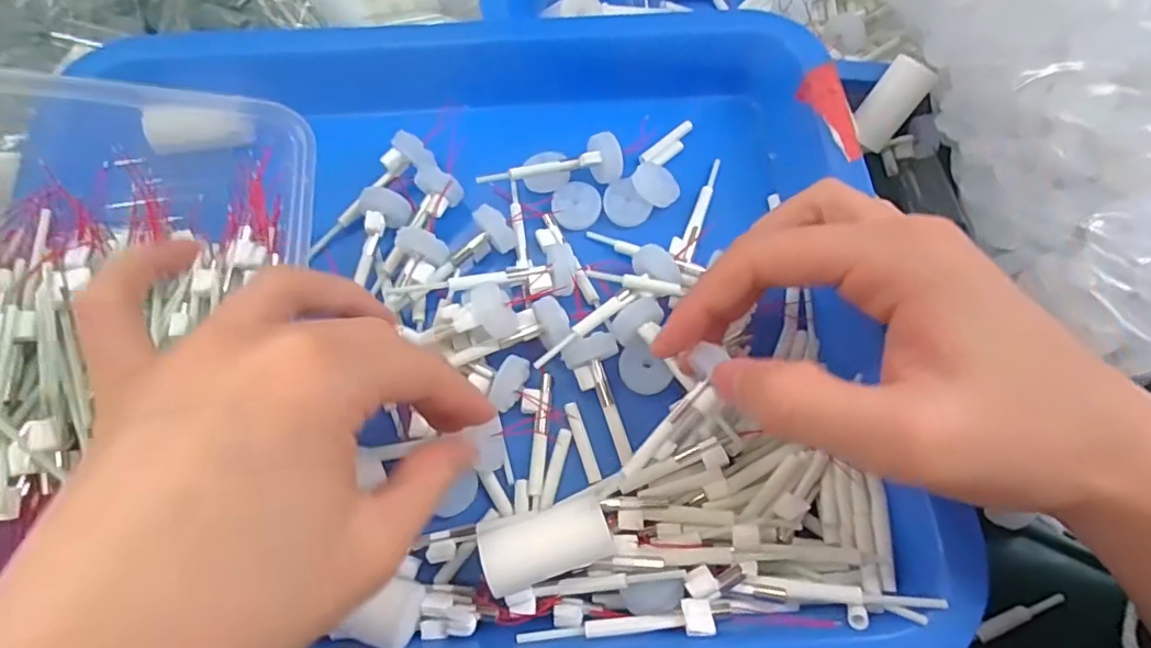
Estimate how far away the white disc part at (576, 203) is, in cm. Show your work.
Edges: (551, 205), (602, 206)
Real span ~ 2.2 cm
Apparent span = sqrt((602 - 551)**2 + (206 - 205)**2) = 51 px
Focal length ~ 620 px
Depth = focal length * real span / apparent span = 620 * 2.2 / 51 = 26.7 cm
